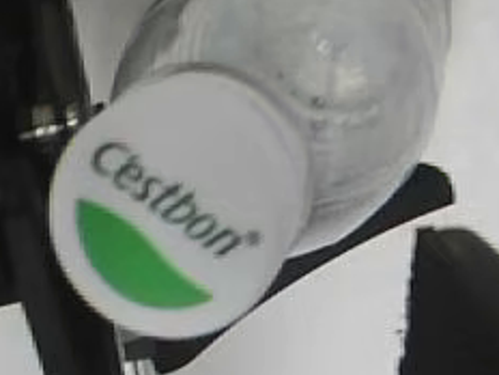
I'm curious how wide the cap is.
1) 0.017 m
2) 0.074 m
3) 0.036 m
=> 3
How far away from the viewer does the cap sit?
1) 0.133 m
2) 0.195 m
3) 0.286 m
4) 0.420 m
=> 1
